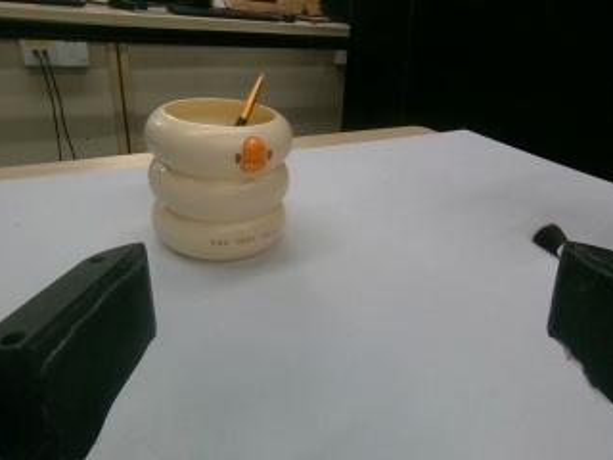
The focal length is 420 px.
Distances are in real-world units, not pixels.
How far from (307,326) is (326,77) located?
180.3 centimetres

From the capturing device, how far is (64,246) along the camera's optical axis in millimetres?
303

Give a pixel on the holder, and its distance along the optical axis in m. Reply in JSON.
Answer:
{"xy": [217, 177], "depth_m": 0.269}

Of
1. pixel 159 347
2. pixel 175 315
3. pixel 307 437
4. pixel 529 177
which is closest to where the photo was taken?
pixel 307 437

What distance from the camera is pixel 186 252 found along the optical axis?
295mm

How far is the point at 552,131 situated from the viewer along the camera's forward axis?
1.04 metres

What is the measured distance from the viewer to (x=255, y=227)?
298 millimetres

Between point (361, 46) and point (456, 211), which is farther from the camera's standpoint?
point (361, 46)

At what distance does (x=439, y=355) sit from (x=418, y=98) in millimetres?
1411

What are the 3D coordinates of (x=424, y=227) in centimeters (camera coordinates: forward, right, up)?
(38.6, 11.0, 0.3)

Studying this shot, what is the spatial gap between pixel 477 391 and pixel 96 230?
11.41 inches

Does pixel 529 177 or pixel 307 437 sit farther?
pixel 529 177

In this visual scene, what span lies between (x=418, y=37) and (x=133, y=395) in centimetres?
153.1

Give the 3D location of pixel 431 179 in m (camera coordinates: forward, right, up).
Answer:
(0.498, 0.151, 0.061)

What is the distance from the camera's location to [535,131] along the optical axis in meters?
1.08

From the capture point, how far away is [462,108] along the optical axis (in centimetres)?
131.4

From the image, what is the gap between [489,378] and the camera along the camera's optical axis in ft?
0.76

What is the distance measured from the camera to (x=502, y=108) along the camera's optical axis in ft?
3.84
